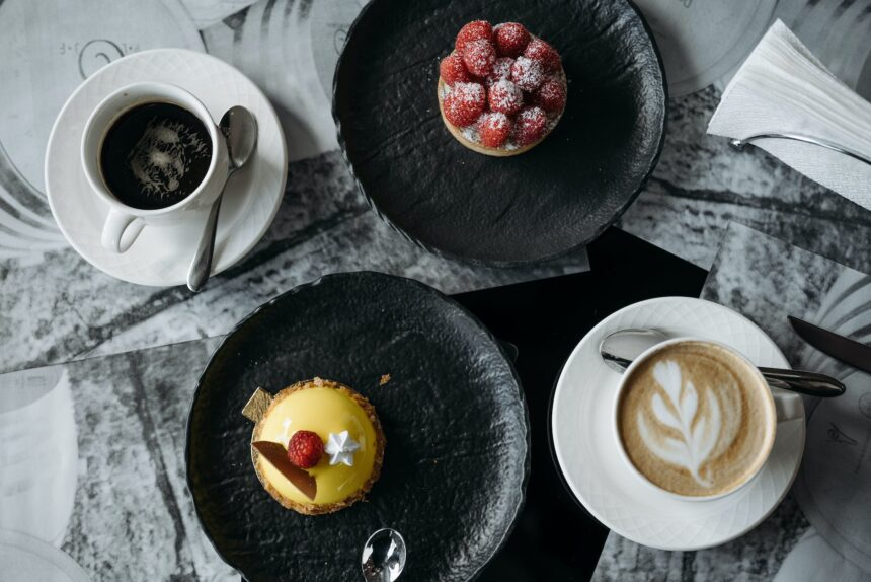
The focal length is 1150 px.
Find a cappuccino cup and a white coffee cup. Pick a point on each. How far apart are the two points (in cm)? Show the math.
Cappuccino cup: at (697, 419), depth: about 65.6 cm
White coffee cup: at (776, 413), depth: about 65.5 cm
Gap in the image plane: about 4.5 cm
Depth gap = 65.6 - 65.5 = 0.1 cm
Total distance = sqrt(gap in the image plane^2 + depth gap^2) = sqrt(4.5^2 + 0.1^2) = 4.5 cm
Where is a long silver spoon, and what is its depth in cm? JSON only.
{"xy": [775, 377], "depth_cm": 68.2}
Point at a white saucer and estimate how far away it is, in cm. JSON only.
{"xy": [604, 455], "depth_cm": 69.2}
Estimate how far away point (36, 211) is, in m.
0.771
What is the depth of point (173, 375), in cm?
75.5
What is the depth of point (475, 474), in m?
0.715
